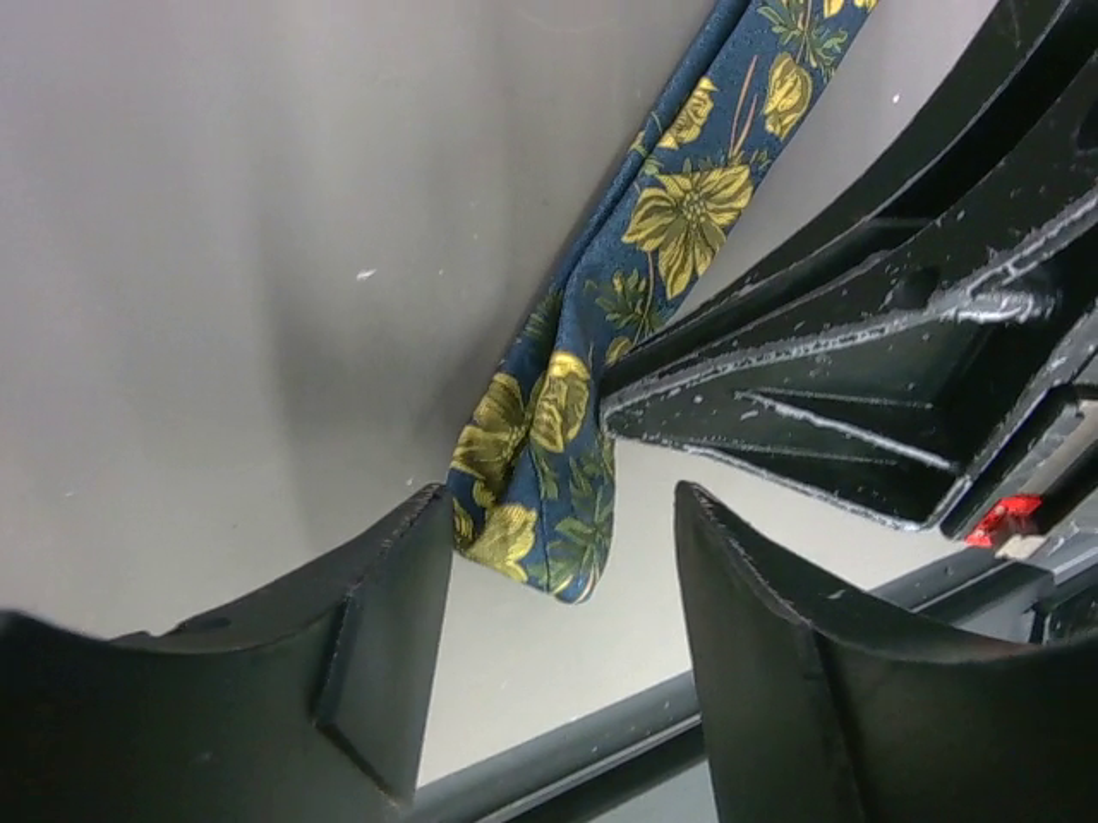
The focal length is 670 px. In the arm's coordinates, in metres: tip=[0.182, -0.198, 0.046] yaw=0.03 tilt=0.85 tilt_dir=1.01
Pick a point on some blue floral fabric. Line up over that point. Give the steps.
Blue floral fabric: pixel (532, 470)
Going straight down, the gripper lands at: (547, 491)
Error right in the image ~ -0.003 m
Error up in the image ~ 0.004 m
Image right, in the arm's axes = (cos(yaw), sin(yaw)) = (cos(0.03), sin(0.03)) = (1.000, 0.030)
Image up, in the arm's axes = (-sin(yaw), cos(yaw)) = (-0.030, 1.000)
Move = error right * image right + error up * image up = -0.003 * (1.000, 0.030) + 0.004 * (-0.030, 1.000) = (-0.003, 0.004) m
Target = tip + move = (0.182, -0.198) + (-0.003, 0.004) = (0.179, -0.194) m
Distance to move = sqrt((-0.003)**2 + 0.004**2) = 0.005 m
Lined up before the move (within 0.02 m)? 0.005 < 0.02, so yes
